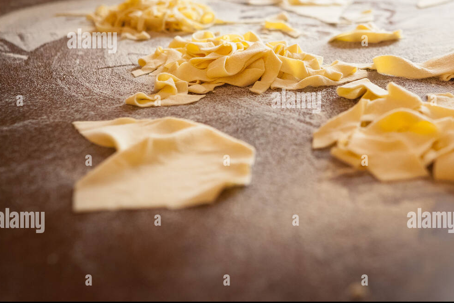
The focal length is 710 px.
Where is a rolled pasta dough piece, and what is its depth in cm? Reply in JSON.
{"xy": [160, 164], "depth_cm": 37.5}
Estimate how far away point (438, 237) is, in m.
0.332
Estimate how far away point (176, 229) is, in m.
0.338
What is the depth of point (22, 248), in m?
0.332
